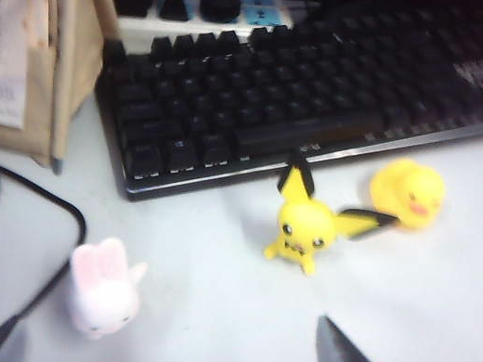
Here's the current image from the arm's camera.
From the jaws, how far left or right is the yellow duck located at <408, 189>? No need to be exact. Answer in a sentence.

It's 5 inches right.

How far am I from the pale pink-white rabbit, measured at the fingertips? No need to be exact. Tell me briefly.

3 inches away.

How much approach distance remains between the fingertips and the yellow duck located at <408, 189>? No need to be exact. Tell me briefly.

6 inches along the approach axis.

